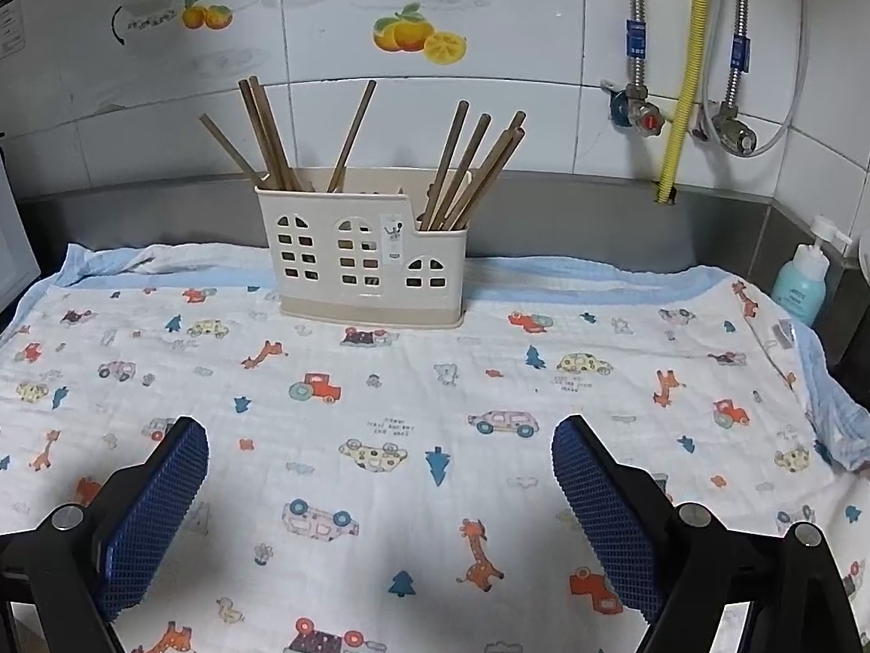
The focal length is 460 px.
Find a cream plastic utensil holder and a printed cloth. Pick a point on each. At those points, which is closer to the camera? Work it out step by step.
Cream plastic utensil holder: pixel (350, 254), depth ≈ 42.7 cm
Printed cloth: pixel (379, 576), depth ≈ 25.4 cm
Comparison: 25.4 < 42.7
Answer: printed cloth
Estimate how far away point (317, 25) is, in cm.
44.5
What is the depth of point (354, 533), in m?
0.28
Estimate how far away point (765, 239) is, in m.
0.46
